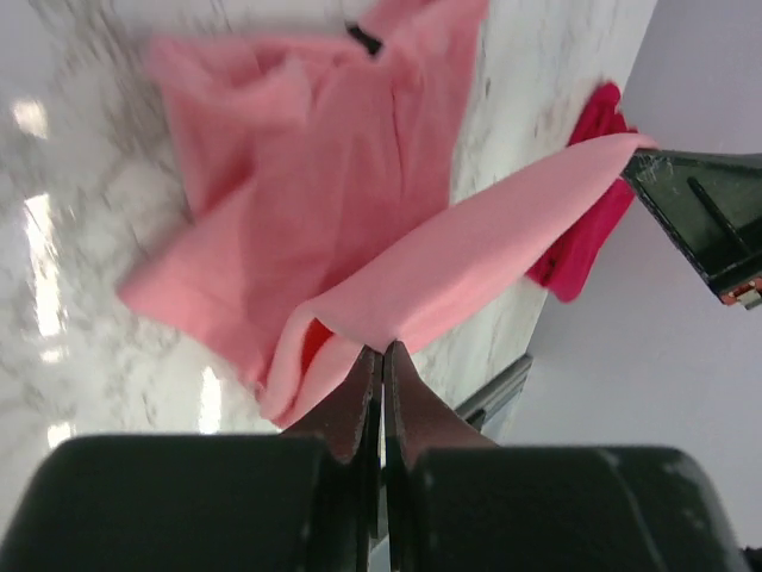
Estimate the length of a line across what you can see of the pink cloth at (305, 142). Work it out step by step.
Physical size: about 14.6 cm
Edge pixels: (199, 41), (479, 308)
Apparent size = sqrt((479 - 199)^2 + (308 - 41)^2) = 387 px
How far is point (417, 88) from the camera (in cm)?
27.1
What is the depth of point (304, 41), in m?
0.207
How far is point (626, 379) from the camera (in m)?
0.792
